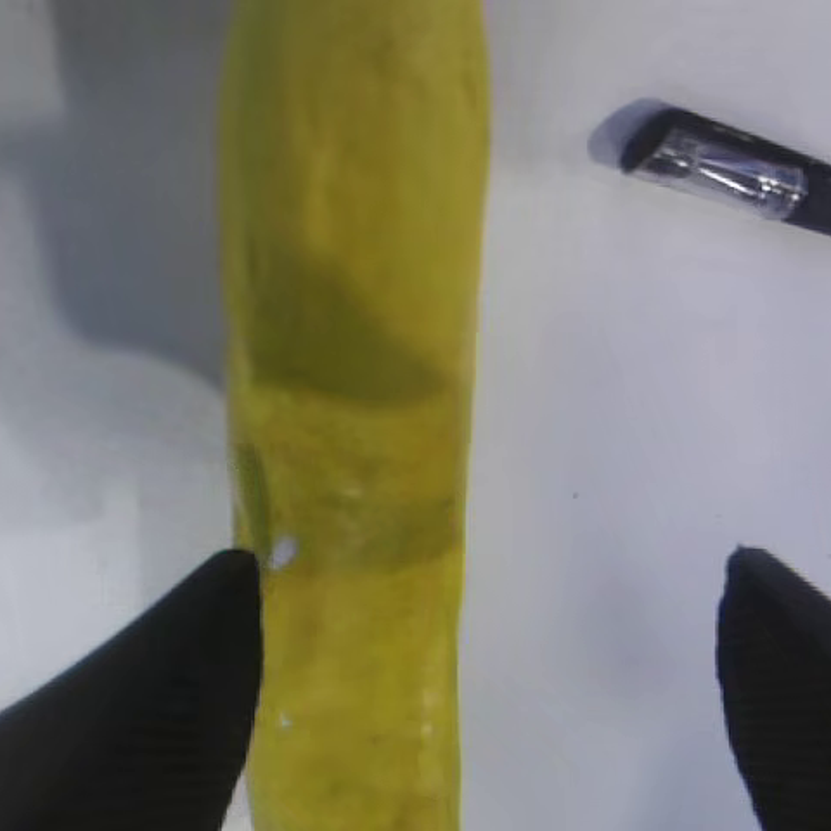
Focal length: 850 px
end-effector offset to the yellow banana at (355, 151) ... Left 16 mm, up 63 mm and forward 2 mm
